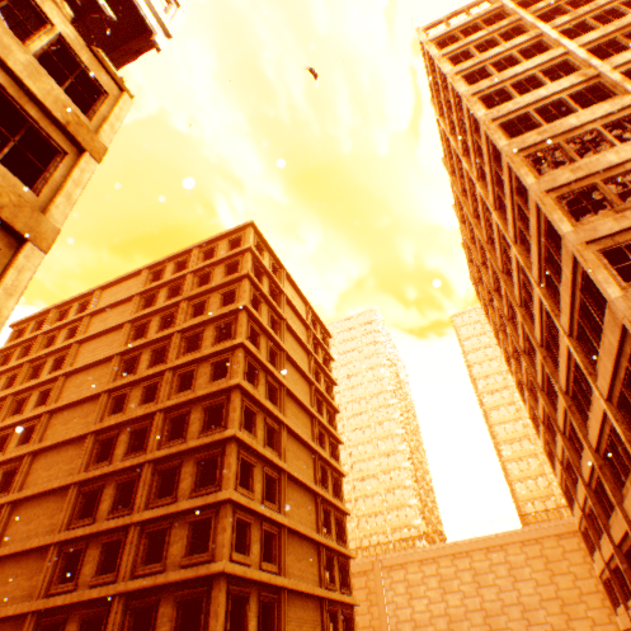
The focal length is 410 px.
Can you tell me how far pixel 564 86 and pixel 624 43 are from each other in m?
3.70

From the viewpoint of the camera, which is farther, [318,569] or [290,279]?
[290,279]

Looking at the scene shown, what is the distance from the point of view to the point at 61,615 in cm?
1823

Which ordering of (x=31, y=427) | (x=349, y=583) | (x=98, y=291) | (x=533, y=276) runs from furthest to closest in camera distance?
(x=98, y=291), (x=31, y=427), (x=349, y=583), (x=533, y=276)

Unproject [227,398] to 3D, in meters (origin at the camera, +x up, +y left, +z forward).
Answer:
(-4.57, 4.69, 22.23)

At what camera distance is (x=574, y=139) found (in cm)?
1561

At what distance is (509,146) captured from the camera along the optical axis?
1669cm

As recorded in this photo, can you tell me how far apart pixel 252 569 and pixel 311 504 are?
888 cm

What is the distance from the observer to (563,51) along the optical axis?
19.4m

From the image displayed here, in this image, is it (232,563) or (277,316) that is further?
(277,316)

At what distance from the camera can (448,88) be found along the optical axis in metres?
23.6

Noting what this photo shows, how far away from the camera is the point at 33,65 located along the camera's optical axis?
8.39 m

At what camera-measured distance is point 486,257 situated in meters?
28.9

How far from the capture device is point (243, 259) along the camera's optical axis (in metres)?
30.4

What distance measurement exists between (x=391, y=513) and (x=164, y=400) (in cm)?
4952

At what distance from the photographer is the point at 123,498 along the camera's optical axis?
25039 mm

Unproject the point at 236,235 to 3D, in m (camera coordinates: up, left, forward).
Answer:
(6.09, 6.02, 32.71)

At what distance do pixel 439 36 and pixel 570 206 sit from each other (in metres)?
17.9

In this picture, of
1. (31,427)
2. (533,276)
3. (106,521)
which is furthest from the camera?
(31,427)

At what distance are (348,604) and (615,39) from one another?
34.7m

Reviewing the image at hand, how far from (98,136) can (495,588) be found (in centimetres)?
5353

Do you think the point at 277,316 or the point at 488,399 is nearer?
the point at 277,316

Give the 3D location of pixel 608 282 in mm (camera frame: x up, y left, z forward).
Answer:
(911, -8351, 11048)
